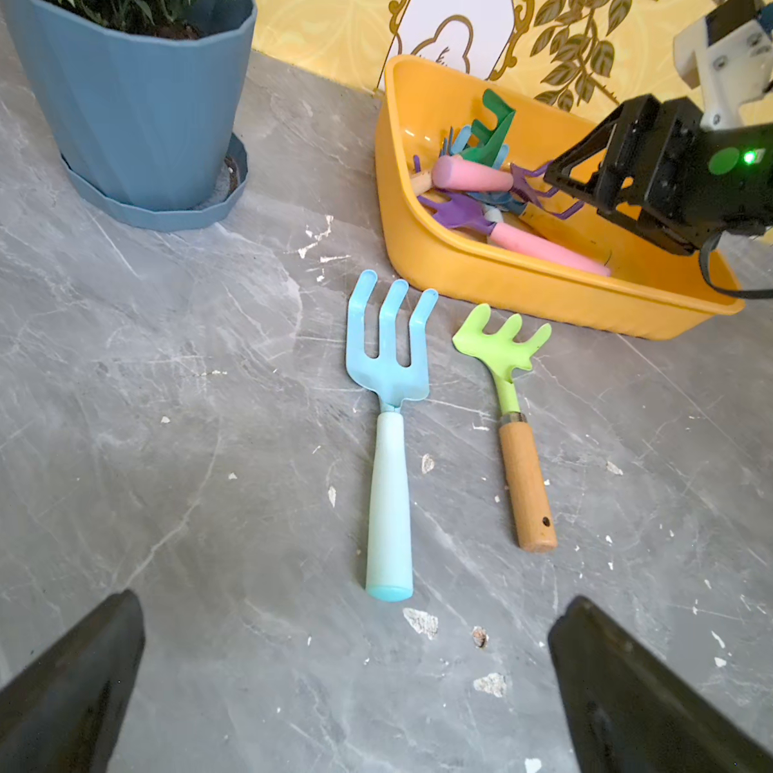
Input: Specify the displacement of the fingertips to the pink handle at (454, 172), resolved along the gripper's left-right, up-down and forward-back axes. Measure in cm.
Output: You'd move 10.5 centimeters right, 6.4 centimeters up and 36.6 centimeters forward.
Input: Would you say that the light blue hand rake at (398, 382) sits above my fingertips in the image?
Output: Yes.
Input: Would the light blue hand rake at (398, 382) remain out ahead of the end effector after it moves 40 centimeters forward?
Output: no
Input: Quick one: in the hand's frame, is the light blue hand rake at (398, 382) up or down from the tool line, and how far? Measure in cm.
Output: The up/down offset of the light blue hand rake at (398, 382) from the tool axis, in the tool frame, is 5.7 centimeters down.
